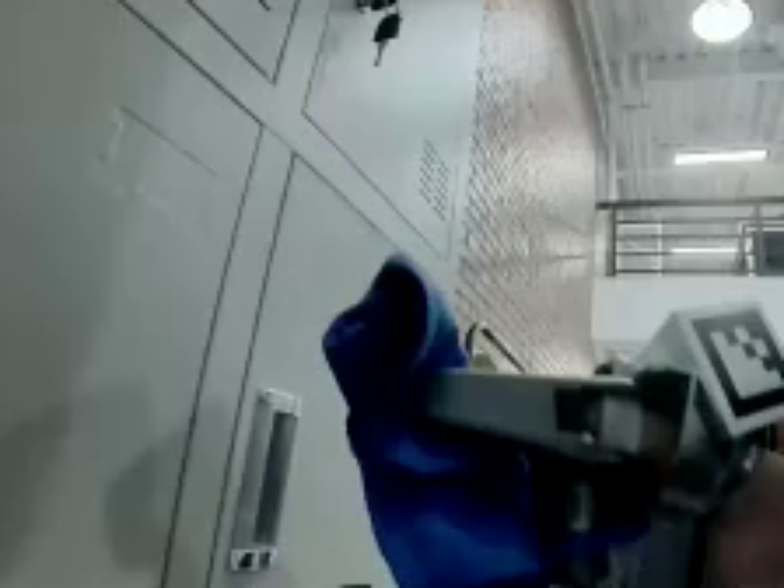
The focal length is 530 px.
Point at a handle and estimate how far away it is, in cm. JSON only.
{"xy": [257, 516], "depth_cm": 30.2}
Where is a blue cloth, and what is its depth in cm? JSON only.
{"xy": [453, 498], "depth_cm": 22.5}
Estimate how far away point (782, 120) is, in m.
4.39
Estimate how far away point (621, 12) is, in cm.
413.7
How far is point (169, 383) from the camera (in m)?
0.25
